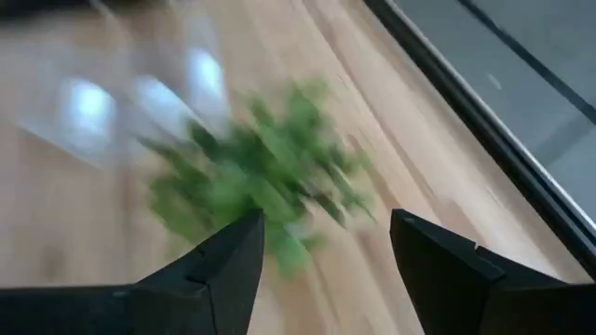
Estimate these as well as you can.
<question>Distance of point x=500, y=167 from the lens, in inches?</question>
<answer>13.1 inches</answer>
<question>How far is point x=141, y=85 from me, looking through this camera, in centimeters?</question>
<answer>41.7 centimeters</answer>
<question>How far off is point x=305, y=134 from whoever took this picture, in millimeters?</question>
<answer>183 millimeters</answer>
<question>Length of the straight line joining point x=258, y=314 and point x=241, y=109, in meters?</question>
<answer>0.243 meters</answer>
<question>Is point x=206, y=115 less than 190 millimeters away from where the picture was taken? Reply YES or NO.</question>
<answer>NO</answer>
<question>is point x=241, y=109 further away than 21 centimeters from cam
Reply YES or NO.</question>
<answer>YES</answer>
